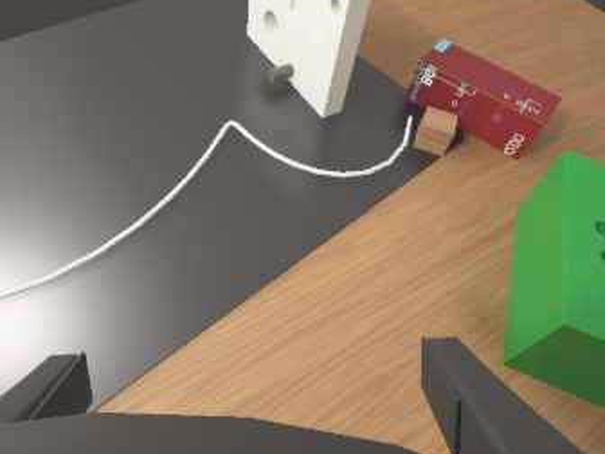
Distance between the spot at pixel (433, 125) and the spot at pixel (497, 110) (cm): 7
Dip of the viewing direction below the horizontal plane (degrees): 56
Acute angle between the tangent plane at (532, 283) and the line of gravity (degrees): 0
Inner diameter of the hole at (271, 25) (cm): 3
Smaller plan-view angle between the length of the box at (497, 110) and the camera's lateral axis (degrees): 38
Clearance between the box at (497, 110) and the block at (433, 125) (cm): 2
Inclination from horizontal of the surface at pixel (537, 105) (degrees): 0
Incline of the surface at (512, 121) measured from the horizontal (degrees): 89
